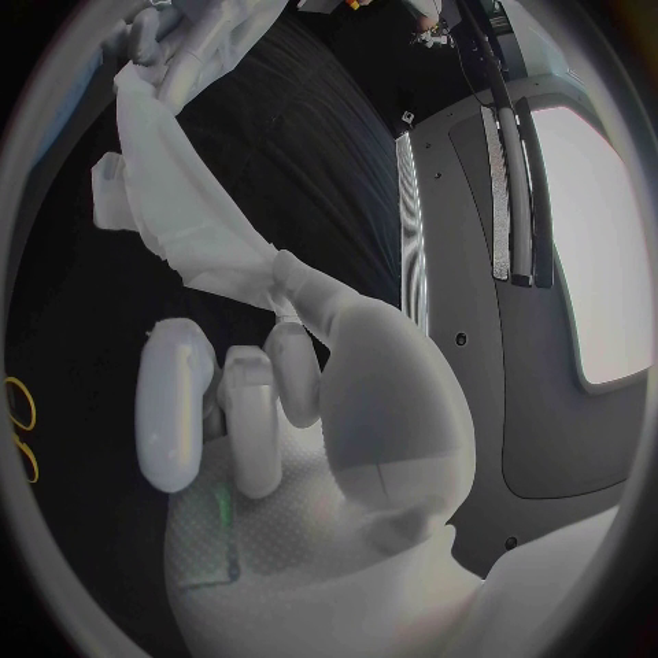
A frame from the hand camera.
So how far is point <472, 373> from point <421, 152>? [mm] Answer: Close to 2064mm.
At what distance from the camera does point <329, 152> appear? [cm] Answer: Close to 96.8cm.
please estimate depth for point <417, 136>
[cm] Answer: 175.6cm, roughly.
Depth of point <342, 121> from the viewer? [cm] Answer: I'd say 111.1cm.
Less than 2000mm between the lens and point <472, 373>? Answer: yes
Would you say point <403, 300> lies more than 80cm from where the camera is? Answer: yes
